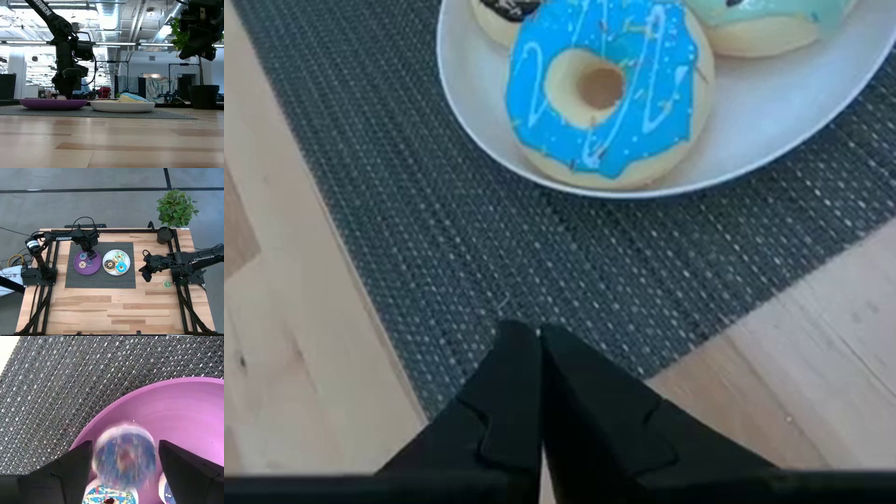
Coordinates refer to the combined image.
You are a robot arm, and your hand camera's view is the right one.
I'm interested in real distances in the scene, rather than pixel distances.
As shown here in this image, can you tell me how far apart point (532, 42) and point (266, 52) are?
0.21 meters

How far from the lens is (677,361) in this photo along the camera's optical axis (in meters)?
0.24

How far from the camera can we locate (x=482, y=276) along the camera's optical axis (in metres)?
0.27

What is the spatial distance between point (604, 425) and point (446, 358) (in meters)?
0.20

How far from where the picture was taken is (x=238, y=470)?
0.28 meters

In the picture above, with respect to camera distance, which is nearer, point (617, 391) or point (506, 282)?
point (617, 391)

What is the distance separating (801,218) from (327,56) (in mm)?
265

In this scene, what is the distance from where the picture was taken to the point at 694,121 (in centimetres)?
23.1

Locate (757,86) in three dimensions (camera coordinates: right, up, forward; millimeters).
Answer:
(78, 66, 252)

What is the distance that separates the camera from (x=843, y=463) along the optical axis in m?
0.21

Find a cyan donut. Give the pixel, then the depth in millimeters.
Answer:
(604,78), 242 millimeters

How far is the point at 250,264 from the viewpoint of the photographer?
1.011ft

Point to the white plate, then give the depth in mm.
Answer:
(478,109), 280 mm

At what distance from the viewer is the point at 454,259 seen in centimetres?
27.5

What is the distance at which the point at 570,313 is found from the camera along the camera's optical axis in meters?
0.25

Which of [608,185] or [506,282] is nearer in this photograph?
[608,185]

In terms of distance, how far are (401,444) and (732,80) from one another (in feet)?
0.68

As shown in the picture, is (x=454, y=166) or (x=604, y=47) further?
(x=454, y=166)

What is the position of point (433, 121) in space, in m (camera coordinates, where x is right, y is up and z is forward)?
(-0.065, 0.066, 0.300)
